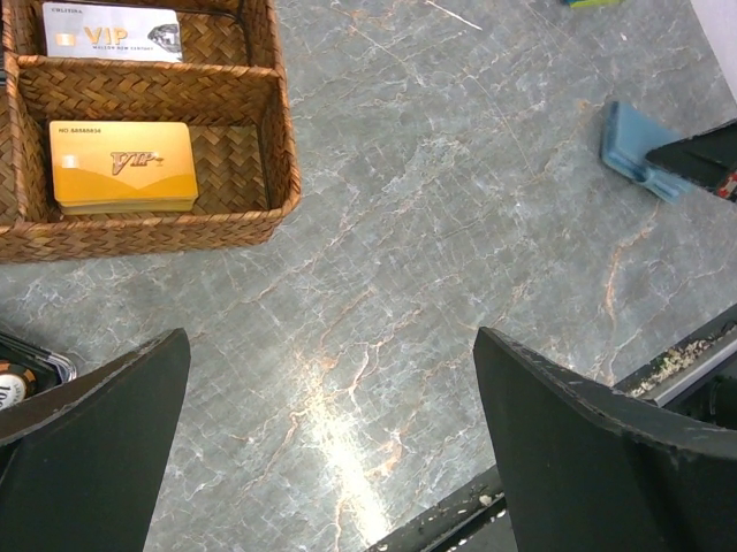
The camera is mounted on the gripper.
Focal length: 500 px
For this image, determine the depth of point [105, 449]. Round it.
About 9 cm

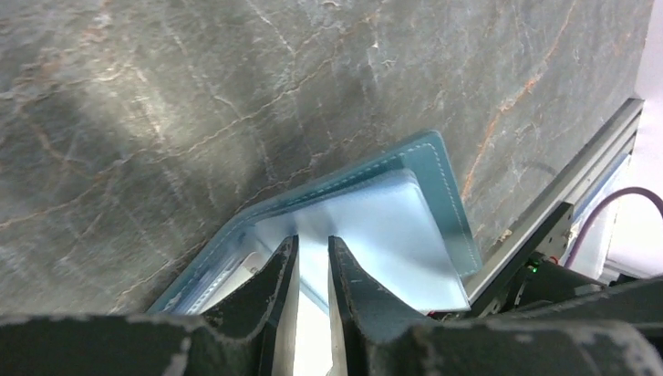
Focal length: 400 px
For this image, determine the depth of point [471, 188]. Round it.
About 26 cm

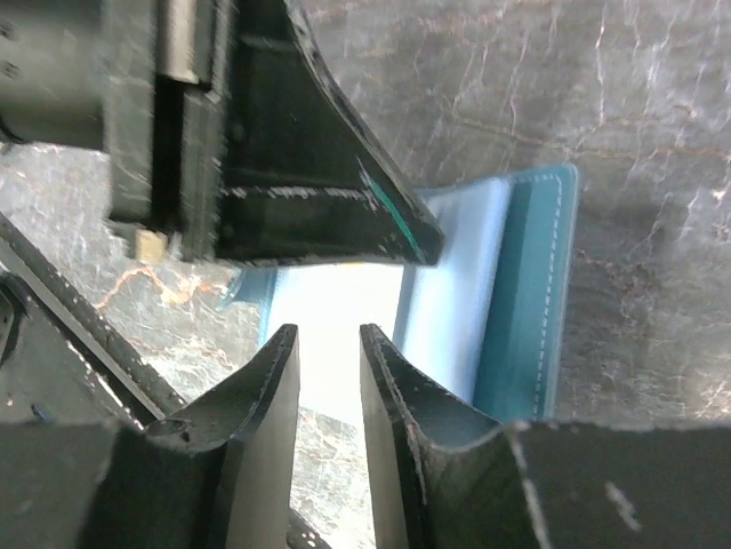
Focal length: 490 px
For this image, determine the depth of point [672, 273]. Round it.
About 16 cm

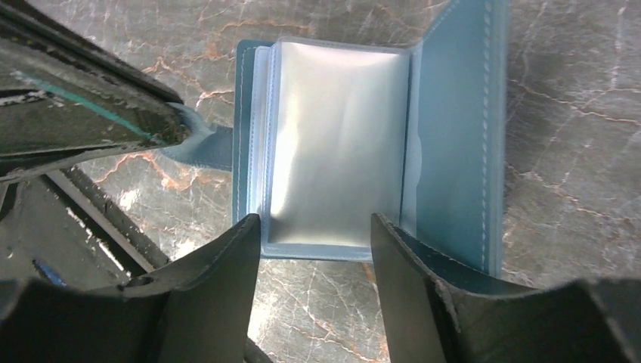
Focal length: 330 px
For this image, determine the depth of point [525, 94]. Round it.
About 14 cm

